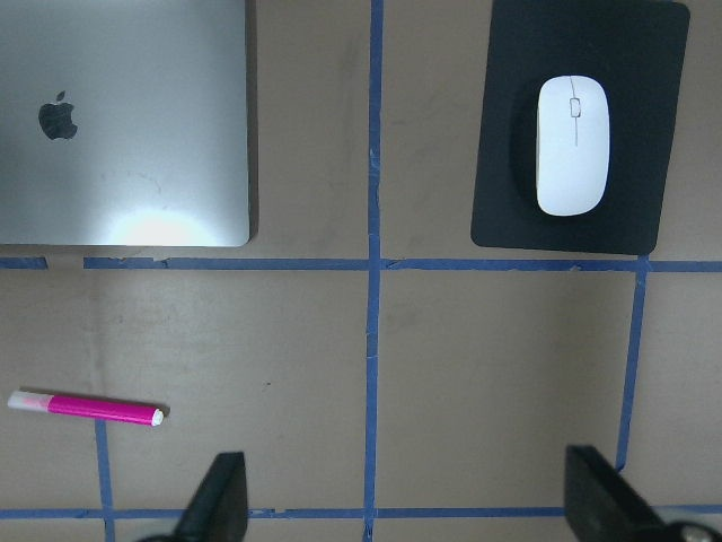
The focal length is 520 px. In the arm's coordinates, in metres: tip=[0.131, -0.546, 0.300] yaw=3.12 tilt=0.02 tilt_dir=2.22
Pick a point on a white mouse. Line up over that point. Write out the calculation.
White mouse: at (572, 113)
Spot straight below the gripper: (373, 298)
Offset right in the picture ≈ 0.160 m
Offset up in the picture ≈ 0.150 m
Picture right, in the arm's axes = (cos(yaw), sin(yaw)) = (cos(3.12), sin(3.12)) = (-1.000, 0.022)
Picture up, in the arm's axes = (-sin(yaw), cos(yaw)) = (-0.022, -1.000)
Move = offset right * picture right + offset up * picture up = 0.160 * (-1.000, 0.022) + 0.150 * (-0.022, -1.000) = (-0.163, -0.146) m
New position = tip + move = (0.131, -0.546) + (-0.163, -0.146) = (-0.032, -0.692) m
Length of the move = sqrt((-0.163)^2 + (-0.146)^2) = 0.219 m
Lined up to begin with (within 0.02 m)? 0.219 >= 0.02, so no
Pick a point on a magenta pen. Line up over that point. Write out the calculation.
Magenta pen: at (96, 409)
Spot straight below the gripper: (373, 298)
Offset right in the picture ≈ -0.248 m
Offset up in the picture ≈ -0.093 m
Picture right, in the arm's axes = (cos(yaw), sin(yaw)) = (cos(3.12), sin(3.12)) = (-1.000, 0.022)
Picture up, in the arm's axes = (-sin(yaw), cos(yaw)) = (-0.022, -1.000)
Move = offset right * picture right + offset up * picture up = -0.248 * (-1.000, 0.022) + (-0.093) * (-0.022, -1.000) = (0.250, 0.088) m
New position = tip + move = (0.131, -0.546) + (0.250, 0.088) = (0.381, -0.458) m
Length of the move = sqrt(0.250^2 + 0.088^2) = 0.265 m
Lined up to begin with (within 0.02 m)? 0.265 >= 0.02, so no
